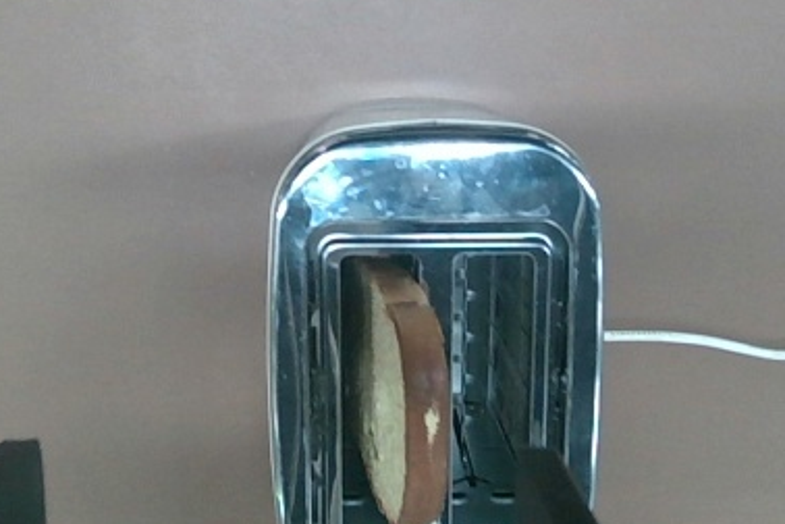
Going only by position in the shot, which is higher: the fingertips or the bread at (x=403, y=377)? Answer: the bread at (x=403, y=377)
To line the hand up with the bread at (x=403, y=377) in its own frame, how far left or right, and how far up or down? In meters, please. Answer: right 0.038 m; down 0.042 m
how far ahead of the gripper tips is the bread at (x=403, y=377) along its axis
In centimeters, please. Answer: 15.9 cm
